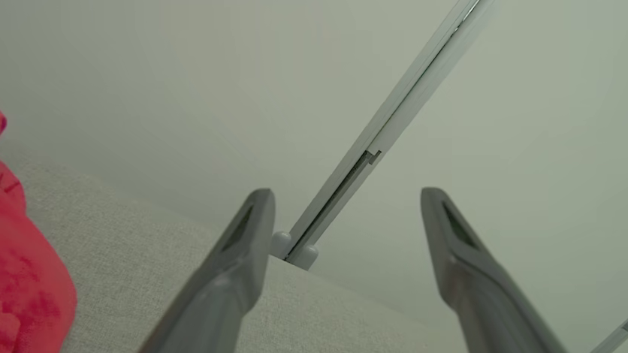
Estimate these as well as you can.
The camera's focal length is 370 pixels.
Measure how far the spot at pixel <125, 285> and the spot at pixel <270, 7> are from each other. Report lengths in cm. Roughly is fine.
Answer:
49 centimeters
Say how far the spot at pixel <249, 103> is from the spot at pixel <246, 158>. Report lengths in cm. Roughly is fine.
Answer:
11 centimeters
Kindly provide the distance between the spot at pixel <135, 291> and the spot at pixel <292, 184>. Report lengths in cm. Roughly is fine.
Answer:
47 centimeters
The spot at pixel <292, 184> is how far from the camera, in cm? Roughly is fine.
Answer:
76 centimeters
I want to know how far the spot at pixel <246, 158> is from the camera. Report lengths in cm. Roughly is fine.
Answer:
73 centimeters
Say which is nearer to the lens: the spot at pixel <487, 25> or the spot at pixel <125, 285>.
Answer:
the spot at pixel <125, 285>
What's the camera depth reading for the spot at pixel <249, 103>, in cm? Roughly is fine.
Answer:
69 centimeters
